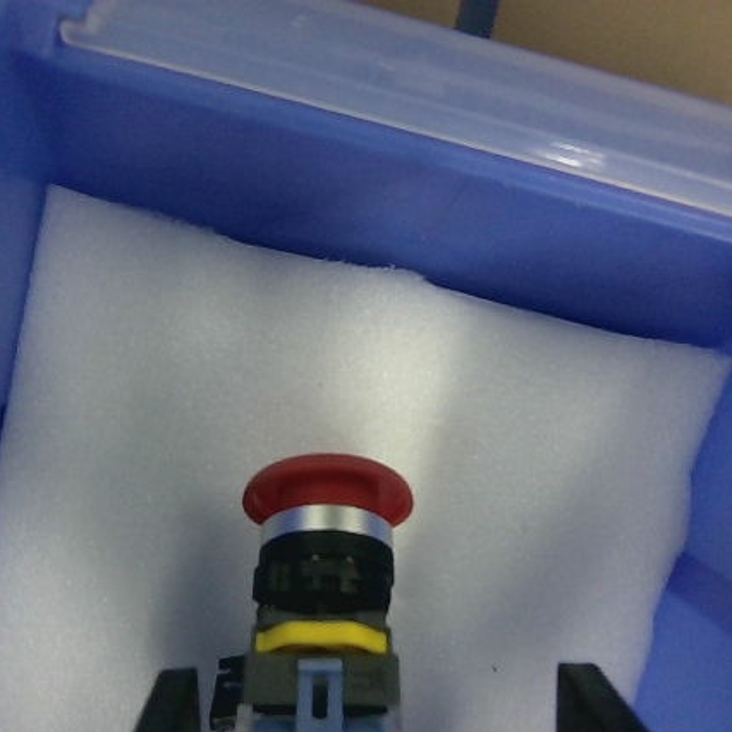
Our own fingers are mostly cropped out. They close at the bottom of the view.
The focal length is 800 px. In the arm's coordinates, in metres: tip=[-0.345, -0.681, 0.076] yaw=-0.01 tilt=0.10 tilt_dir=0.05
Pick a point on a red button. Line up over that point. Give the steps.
Red button: at (322, 476)
Spot straight below the gripper: (375, 702)
Gap right in the image ≈ -0.008 m
Gap up in the image ≈ 0.044 m
Image right, in the arm's axes = (cos(yaw), sin(yaw)) = (cos(-0.01), sin(-0.01)) = (1.000, -0.010)
Image up, in the arm's axes = (-sin(yaw), cos(yaw)) = (0.010, 1.000)
Move = gap right · image right + gap up · image up = -0.008 · (1.000, -0.010) + 0.044 · (0.010, 1.000) = (-0.008, 0.044) m
Target = tip + move = (-0.345, -0.681) + (-0.008, 0.044) = (-0.353, -0.637) m
Length of the move = √((-0.008)² + 0.044²) = 0.045 m
Already lined up (within 0.02 m)? 0.045 ≥ 0.02, so no
